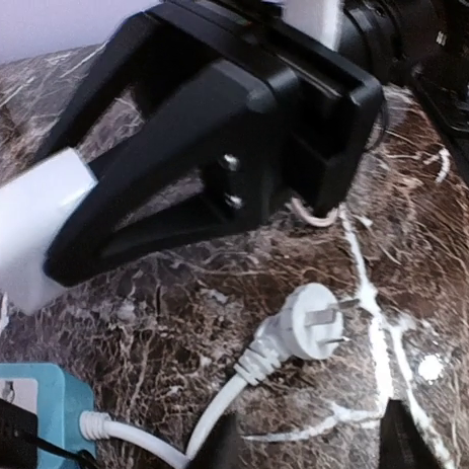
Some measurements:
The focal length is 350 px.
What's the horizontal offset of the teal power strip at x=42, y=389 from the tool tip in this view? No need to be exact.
Something like 0.10 meters to the left.

